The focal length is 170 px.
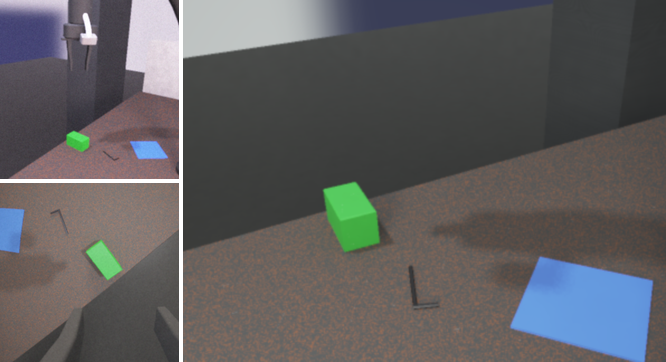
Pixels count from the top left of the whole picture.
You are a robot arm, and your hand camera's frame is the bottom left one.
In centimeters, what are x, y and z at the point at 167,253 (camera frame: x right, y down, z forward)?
(52.0, -13.5, 104.4)

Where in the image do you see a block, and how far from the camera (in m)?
[104,260], 0.342 m

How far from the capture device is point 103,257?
341 mm

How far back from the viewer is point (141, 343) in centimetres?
124.2

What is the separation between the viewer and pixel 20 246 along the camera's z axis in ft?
1.279

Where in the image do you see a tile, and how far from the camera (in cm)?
(4, 229), 37.9 cm

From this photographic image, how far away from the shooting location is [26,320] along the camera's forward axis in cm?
44.4

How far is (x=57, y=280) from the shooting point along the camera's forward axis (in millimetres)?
406

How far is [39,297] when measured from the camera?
1.382 feet

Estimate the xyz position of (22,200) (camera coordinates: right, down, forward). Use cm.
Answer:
(-16.2, -17.3, 36.0)

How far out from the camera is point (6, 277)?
414 millimetres

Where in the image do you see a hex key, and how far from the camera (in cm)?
(61,219), 36.3 cm

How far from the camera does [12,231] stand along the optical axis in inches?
14.93
